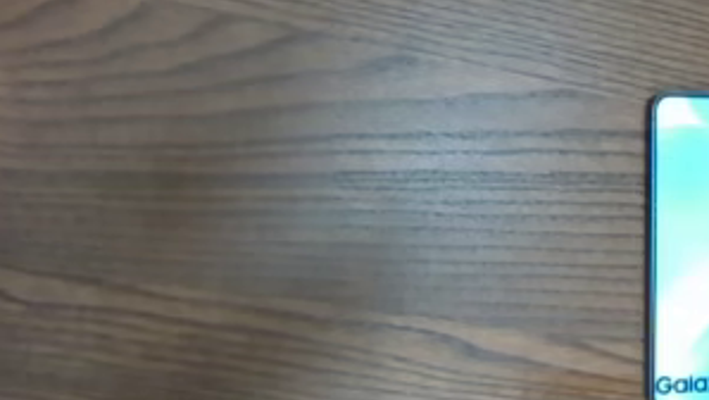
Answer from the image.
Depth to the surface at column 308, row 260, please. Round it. around 14 inches
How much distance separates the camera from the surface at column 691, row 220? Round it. around 14 inches
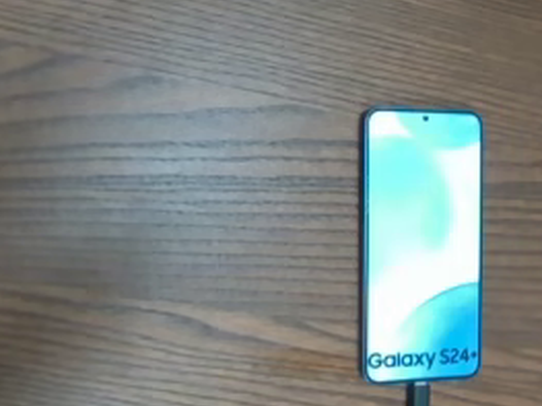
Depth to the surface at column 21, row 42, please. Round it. around 13 inches
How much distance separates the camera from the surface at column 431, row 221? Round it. around 16 inches
